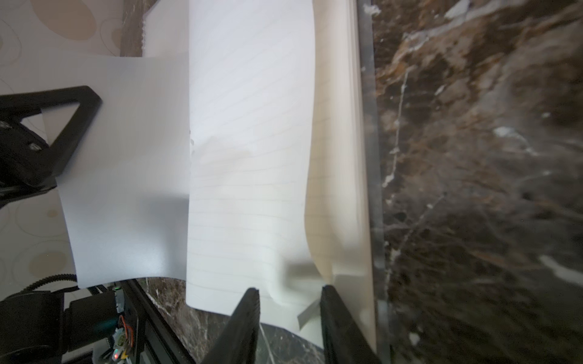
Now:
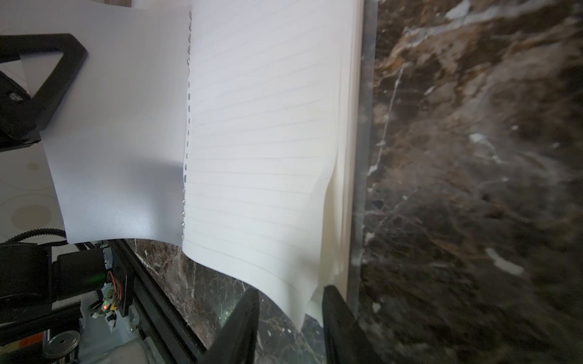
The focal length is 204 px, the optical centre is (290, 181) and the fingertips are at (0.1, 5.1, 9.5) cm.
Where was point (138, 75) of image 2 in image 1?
[146, 116]
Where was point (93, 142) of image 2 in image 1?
[103, 182]
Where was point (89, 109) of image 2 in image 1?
[100, 151]
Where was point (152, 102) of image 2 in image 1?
[159, 140]
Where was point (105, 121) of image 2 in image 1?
[115, 161]
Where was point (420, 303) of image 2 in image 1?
[468, 331]
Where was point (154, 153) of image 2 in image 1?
[162, 189]
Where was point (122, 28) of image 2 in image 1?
[133, 75]
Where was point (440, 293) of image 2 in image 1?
[491, 316]
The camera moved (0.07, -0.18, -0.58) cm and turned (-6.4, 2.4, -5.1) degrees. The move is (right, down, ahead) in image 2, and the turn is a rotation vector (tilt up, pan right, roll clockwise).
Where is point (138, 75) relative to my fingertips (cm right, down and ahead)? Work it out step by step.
In image 1: (146, 116)
Lens distortion: small
Without the rotation = (146, 116) rotated by (6.4, -2.4, 5.1) degrees = (133, 73)
Parallax in x = 133 - 138 = -5 px, too small to triangulate
Depth by eye ≈ 19.8 cm
Right of the camera ≈ -14.8 cm
Down from the camera ≈ -9.6 cm
From the fingertips = (right, down, depth) - fingertips = (-14.8, -9.6, 19.8) - (0.1, 5.1, 9.5) = (-14.9, -14.7, 10.3) cm
Between the fingers? no
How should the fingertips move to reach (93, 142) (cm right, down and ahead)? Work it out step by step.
In image 1: (103, 182)
Lens distortion: small
Without the rotation = (103, 182) rotated by (6.4, -2.4, 5.1) degrees = (86, 141)
Parallax in x = 86 - 93 = -7 px, too small to triangulate
Depth by eye ≈ 18.7 cm
Right of the camera ≈ -18.2 cm
Down from the camera ≈ -3.3 cm
From the fingertips = (right, down, depth) - fingertips = (-18.2, -3.3, 18.7) - (0.1, 5.1, 9.5) = (-18.3, -8.4, 9.2) cm
Between the fingers? no
